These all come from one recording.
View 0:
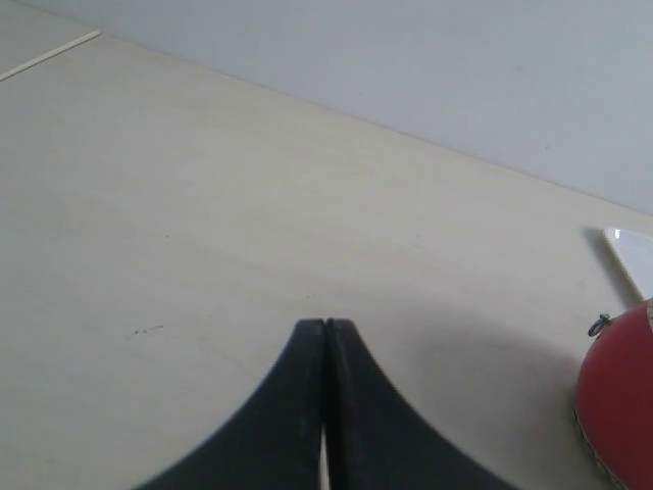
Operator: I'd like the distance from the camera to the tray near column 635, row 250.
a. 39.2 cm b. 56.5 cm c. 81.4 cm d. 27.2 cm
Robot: b
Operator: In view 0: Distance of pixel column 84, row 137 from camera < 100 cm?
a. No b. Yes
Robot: b
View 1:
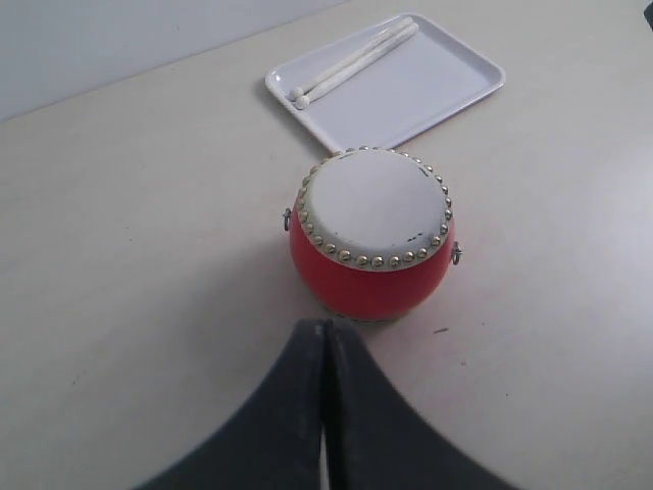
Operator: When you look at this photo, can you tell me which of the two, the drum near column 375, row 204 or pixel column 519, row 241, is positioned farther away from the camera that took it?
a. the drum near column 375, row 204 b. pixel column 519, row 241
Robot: b
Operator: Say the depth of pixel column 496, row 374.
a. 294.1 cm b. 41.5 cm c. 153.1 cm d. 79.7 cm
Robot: b
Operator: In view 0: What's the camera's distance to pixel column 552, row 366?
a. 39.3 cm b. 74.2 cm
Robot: a
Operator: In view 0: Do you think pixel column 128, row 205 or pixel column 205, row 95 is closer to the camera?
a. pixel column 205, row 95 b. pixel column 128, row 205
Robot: b
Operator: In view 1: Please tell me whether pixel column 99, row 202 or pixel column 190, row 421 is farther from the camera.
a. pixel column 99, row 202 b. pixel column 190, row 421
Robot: a
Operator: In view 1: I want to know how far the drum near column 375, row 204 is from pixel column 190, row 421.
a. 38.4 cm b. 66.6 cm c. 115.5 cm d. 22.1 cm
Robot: d
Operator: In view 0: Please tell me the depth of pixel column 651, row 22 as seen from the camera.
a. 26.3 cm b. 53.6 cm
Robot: b
